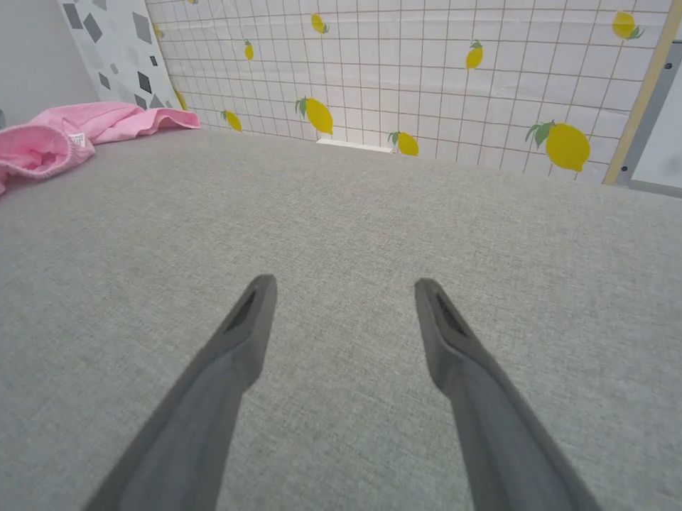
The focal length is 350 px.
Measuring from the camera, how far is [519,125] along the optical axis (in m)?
0.633

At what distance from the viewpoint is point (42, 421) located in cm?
14.0

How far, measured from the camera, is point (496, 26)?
1.864 ft

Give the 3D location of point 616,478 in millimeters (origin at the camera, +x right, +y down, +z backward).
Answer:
(90, 73, -113)

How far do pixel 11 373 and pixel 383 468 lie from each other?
17.8 centimetres

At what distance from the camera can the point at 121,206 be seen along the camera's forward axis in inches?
10.63

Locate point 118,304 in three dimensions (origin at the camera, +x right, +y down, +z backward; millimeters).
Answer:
(-120, 27, -187)

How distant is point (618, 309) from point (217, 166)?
1.009ft

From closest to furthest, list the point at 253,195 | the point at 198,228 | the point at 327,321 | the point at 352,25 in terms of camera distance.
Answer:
the point at 327,321, the point at 198,228, the point at 253,195, the point at 352,25

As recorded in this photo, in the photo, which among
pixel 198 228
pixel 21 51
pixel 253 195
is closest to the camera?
pixel 198 228

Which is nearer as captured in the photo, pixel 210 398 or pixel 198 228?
pixel 210 398

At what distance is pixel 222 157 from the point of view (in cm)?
33.4

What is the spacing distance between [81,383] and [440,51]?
0.708 m

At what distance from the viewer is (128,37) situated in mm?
1010

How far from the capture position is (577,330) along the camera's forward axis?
0.156m

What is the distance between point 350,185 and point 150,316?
0.163m

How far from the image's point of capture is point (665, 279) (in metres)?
0.177

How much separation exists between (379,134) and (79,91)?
1.504 metres

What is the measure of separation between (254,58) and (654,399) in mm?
947

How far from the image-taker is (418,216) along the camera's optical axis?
230mm

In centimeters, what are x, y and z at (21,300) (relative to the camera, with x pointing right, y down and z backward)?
(-18.7, 2.7, -19.7)

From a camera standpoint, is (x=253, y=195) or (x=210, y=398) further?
(x=253, y=195)

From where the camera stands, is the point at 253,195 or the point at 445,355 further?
the point at 253,195
